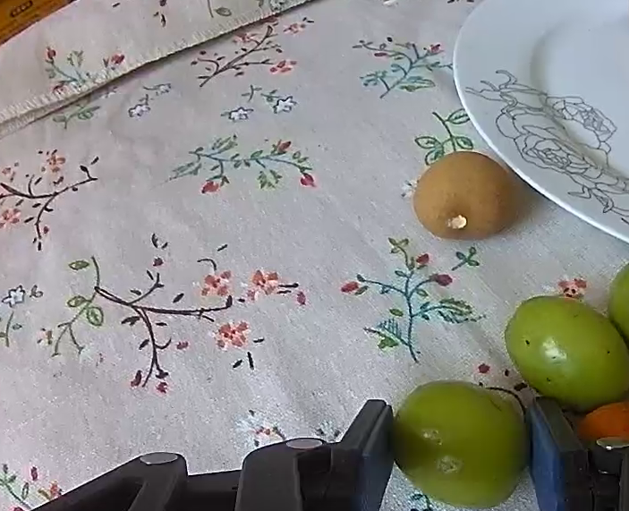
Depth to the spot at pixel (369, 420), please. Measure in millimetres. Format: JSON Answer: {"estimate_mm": 141}
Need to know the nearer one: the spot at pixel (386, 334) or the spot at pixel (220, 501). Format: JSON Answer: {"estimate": "spot at pixel (220, 501)"}
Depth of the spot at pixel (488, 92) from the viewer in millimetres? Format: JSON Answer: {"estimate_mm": 231}
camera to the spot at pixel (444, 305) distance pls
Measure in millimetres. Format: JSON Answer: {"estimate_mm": 196}
